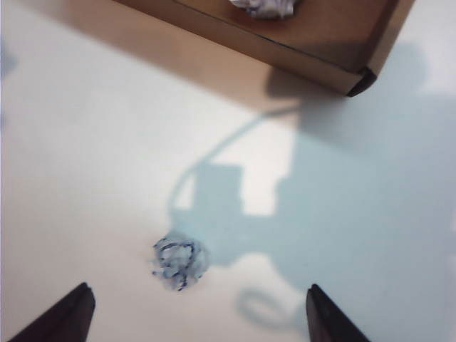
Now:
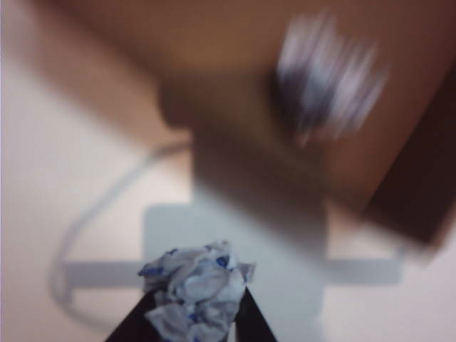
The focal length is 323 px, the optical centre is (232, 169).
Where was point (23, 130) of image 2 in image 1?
[67, 69]
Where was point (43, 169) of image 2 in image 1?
[84, 97]
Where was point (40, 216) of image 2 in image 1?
[87, 134]
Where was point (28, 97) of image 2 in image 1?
[66, 43]
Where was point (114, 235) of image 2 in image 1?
[138, 144]
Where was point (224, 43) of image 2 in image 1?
out of view
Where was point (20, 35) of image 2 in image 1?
out of view
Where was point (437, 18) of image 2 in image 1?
out of view
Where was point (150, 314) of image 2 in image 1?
on the gripper
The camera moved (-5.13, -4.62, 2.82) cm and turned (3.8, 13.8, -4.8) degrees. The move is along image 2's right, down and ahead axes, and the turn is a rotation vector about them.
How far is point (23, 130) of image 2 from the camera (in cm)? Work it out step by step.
Same point in image 1: (67, 69)
Lens distortion: small
Without the rotation = (67, 69) rotated by (-3.8, -13.8, 4.8) degrees = (-32, 58)
Parallax in y = 58 - 130 = -72 px
Pixels from centre = 58 - 169 = -111 px
Depth = (focal length * move down - pixels from centre * move ahead) / parallax = (323 * (-4.62) - (-111) * 2.82) / (-72) = (-1492.26 - (-313.02)) / (-72) = -1179.24 / (-72) = 16.4 cm
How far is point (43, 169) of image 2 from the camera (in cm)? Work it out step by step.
Same point in image 1: (84, 97)
Lens distortion: small
Without the rotation = (84, 97) rotated by (-3.8, -13.8, 4.8) degrees = (-14, 93)
Parallax in y = 93 - 169 = -76 px
Pixels from centre = 93 - 169 = -76 px
Depth = (focal length * move down - pixels from centre * move ahead) / parallax = (323 * (-4.62) - (-76) * 2.82) / (-76) = (-1492.26 - (-214.32)) / (-76) = -1277.94 / (-76) = 16.8 cm
